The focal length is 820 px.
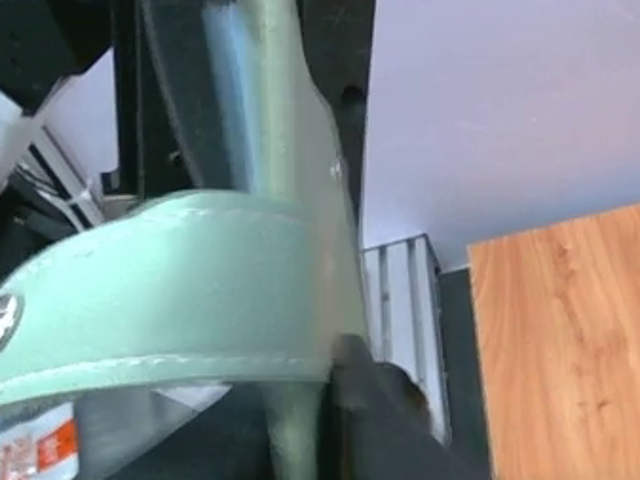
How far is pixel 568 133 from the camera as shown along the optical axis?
735mm

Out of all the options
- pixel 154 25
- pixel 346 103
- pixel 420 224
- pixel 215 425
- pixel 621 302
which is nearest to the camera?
pixel 215 425

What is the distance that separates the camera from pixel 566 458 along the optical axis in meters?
0.58

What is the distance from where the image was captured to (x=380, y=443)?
3.64 inches

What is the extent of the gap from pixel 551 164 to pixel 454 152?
0.09 metres

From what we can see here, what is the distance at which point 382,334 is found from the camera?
2.439 ft

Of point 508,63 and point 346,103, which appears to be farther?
point 508,63

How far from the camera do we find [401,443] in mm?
92

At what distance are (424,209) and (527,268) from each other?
122mm

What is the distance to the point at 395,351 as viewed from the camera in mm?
720

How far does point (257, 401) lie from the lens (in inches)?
4.24

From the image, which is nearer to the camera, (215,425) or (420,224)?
(215,425)

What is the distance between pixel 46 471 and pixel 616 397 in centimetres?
50.6

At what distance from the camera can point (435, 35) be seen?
68.6 cm

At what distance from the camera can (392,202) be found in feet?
2.62

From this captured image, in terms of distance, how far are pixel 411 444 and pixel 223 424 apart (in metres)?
0.02

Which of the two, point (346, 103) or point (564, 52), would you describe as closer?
point (346, 103)

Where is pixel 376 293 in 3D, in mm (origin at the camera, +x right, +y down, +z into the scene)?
(56, 51, 788)

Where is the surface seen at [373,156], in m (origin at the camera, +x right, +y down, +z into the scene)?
(0.051, -0.078, 0.767)

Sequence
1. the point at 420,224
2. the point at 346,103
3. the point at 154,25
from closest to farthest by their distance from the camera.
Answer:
the point at 154,25
the point at 346,103
the point at 420,224

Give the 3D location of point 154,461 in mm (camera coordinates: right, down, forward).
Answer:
(-18, 24, 88)

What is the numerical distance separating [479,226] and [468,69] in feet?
0.57

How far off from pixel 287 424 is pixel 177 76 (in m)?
0.11
